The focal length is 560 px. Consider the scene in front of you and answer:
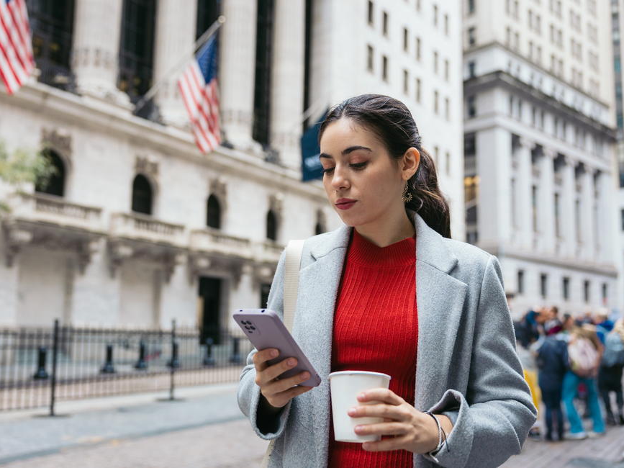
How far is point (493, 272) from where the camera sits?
6.11 ft

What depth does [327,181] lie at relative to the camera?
187 centimetres

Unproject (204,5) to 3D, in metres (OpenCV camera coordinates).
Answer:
(-5.87, -12.50, 30.52)

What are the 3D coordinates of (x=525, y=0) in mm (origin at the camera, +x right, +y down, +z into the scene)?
(21830, -23939, 57647)

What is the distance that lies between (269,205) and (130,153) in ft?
29.9

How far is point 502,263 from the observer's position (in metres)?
47.3

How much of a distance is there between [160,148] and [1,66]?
11978mm

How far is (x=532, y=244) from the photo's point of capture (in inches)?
2139

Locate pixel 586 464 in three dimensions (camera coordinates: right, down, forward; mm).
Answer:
(3599, 3028, 7393)

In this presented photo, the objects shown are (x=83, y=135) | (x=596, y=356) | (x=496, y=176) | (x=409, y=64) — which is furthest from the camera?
(x=496, y=176)

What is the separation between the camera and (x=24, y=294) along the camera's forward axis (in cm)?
2031

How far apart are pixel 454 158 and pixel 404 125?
45094mm

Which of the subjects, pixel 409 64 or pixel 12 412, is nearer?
pixel 12 412

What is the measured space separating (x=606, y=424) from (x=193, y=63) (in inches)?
619

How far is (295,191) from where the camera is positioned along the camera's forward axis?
107ft

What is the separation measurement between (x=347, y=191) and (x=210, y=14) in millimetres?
31928

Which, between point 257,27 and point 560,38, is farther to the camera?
point 560,38

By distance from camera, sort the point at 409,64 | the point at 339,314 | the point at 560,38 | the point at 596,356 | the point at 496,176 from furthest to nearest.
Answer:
the point at 560,38 > the point at 496,176 > the point at 409,64 > the point at 596,356 > the point at 339,314

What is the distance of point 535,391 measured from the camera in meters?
8.93

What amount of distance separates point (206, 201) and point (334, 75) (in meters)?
12.5

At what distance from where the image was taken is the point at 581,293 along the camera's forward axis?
5936 centimetres

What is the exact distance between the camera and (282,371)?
1.59m

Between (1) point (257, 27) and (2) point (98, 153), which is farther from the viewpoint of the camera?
(1) point (257, 27)
